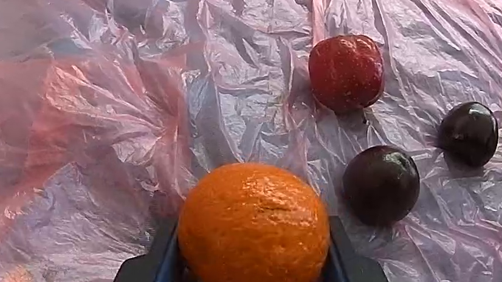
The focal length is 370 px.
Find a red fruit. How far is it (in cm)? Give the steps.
Position in the image: (345, 67)
Endpoints: (340, 35), (353, 110)
Size in the image = sqrt((353 - 340)**2 + (110 - 35)**2) = 76 px
True size ~ 3.2 cm
Distance from the camera = focal length * true size / size in the image = 370 * 3.2 / 76 = 15.6 cm
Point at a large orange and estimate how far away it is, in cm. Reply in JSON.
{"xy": [254, 234], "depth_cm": 8.8}
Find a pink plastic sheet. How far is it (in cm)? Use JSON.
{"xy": [28, 111], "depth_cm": 11.8}
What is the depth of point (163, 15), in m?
0.17
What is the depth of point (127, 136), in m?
0.12
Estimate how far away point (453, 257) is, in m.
0.12
